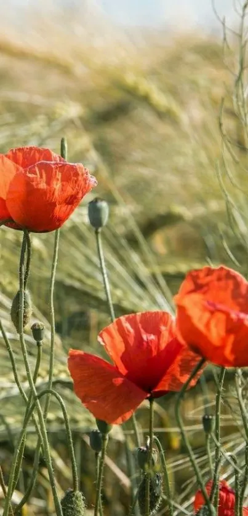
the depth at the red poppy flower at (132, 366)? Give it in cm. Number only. 63.8
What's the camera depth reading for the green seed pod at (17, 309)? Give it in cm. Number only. 68.5
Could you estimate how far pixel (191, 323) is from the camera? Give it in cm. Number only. 56.6
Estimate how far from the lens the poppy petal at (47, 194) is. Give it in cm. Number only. 66.3
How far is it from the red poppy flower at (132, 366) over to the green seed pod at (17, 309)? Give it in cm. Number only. 8.0
